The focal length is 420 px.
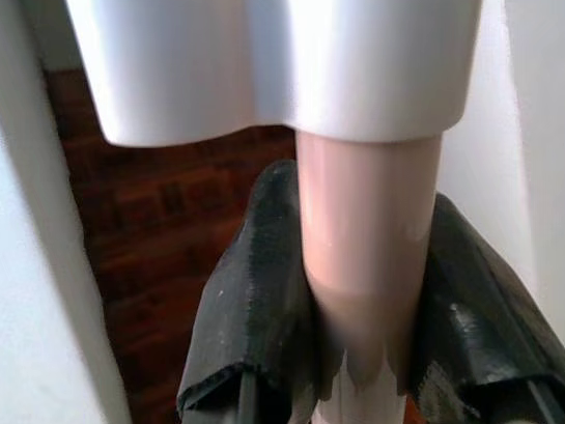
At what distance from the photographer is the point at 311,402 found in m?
0.064

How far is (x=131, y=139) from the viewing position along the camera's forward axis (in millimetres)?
67

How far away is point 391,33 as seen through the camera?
0.185 ft

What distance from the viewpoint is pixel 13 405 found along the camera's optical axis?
55.5 cm

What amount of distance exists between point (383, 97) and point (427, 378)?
0.042 m

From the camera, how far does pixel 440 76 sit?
0.196 ft

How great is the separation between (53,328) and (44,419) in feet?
0.397

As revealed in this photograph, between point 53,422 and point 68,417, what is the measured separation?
18 mm

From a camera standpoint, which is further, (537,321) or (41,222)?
(41,222)

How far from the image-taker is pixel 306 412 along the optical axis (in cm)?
6.2

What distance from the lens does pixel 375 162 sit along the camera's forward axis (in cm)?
6.1

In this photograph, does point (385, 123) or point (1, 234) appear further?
point (1, 234)

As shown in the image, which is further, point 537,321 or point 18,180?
point 18,180

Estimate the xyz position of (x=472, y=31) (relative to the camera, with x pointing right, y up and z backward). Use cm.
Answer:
(2.8, 2.7, -6.0)

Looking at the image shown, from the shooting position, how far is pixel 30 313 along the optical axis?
54.7cm

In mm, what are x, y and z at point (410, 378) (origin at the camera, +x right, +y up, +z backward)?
(21, -28, -70)

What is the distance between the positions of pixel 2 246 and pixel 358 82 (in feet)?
1.922

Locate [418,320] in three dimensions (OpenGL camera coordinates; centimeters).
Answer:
(2.1, -1.7, -6.5)

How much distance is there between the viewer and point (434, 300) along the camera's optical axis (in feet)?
0.200

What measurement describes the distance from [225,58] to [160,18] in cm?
1.1

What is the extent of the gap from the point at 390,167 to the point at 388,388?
0.119ft
